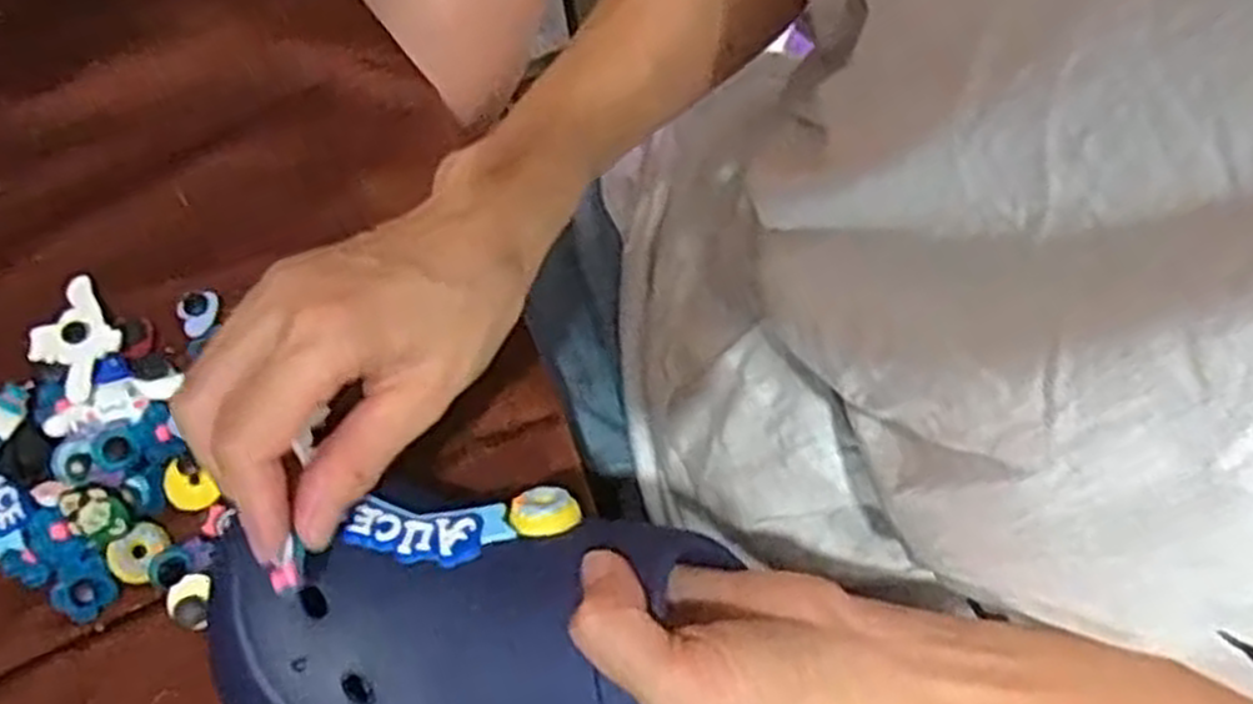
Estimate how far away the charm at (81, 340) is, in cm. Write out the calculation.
Edges: (92, 279), (29, 359)
Actual span ≈ 4.3 cm
Apparent span = √((92 − 29)² + (359 − 279)²) = 102 px
Focal length ≈ 1000 px
Depth = focal length × actual span ÷ apparent span = 1000 × 4.3 ÷ 102 = 42.2 cm
